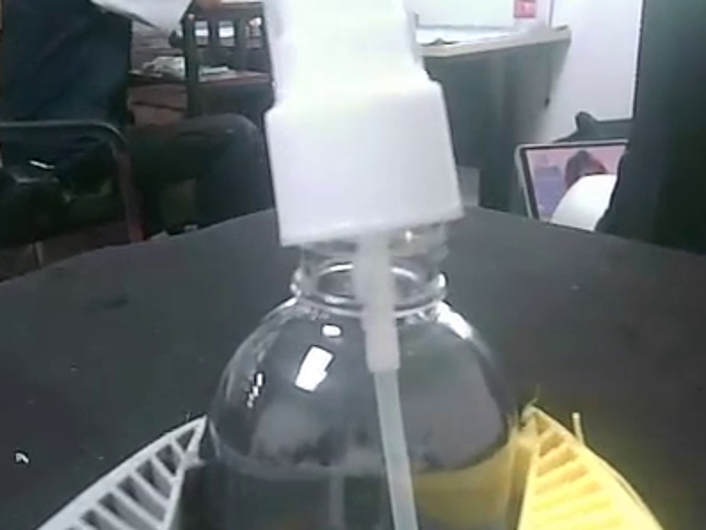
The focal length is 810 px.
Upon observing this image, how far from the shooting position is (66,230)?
1605 mm

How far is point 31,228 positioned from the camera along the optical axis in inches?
61.15

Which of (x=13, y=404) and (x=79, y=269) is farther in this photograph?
(x=79, y=269)

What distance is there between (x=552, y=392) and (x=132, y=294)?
193mm

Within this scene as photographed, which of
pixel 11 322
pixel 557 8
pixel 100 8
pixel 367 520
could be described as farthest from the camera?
pixel 557 8

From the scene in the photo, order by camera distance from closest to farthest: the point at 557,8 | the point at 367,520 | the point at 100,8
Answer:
the point at 367,520
the point at 100,8
the point at 557,8

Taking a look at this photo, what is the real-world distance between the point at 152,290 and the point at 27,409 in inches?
4.30

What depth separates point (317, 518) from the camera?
0.324 ft

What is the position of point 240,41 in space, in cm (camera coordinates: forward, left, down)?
(197.1, 27.3, -54.3)

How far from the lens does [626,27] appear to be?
2007mm

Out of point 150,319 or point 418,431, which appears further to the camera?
point 150,319

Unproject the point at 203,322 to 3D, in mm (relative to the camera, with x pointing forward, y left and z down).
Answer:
(341, 64, 25)

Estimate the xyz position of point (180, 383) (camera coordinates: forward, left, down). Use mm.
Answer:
(291, 63, 43)

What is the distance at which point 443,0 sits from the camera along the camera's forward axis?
243.8cm

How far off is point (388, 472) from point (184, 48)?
1814mm

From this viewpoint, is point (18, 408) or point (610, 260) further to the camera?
point (610, 260)

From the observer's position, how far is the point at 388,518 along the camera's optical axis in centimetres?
9.8

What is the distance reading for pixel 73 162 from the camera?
1.582 meters

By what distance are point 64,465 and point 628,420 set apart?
0.182 metres

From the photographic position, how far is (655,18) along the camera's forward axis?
1.876 ft

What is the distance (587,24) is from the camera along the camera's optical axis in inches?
82.28

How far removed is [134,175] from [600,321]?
1440mm

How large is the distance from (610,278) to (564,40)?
189.4 centimetres
